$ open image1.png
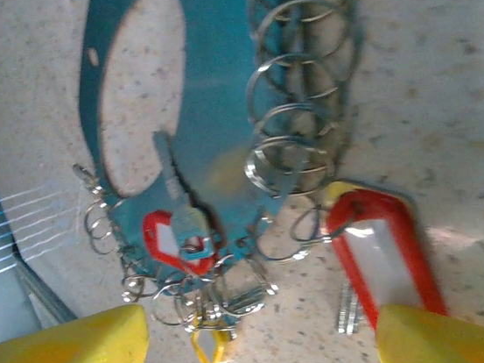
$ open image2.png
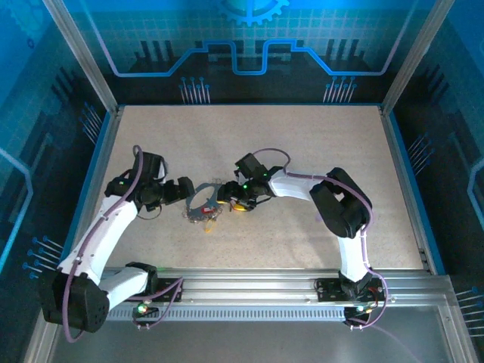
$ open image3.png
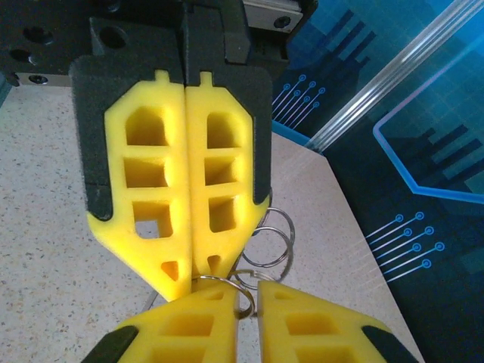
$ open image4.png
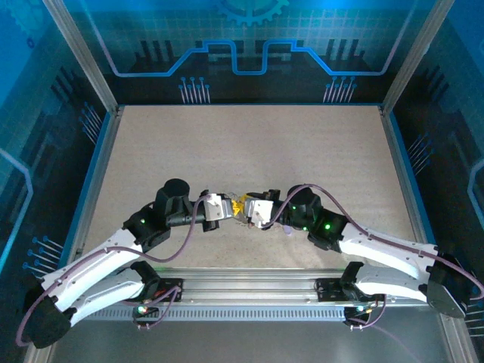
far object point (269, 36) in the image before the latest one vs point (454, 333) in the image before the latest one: point (454, 333) in the image before the latest one
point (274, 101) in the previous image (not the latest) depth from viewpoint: 76.6 cm
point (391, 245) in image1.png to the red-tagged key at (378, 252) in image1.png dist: 0.5 cm
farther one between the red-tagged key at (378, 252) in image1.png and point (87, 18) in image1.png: point (87, 18) in image1.png
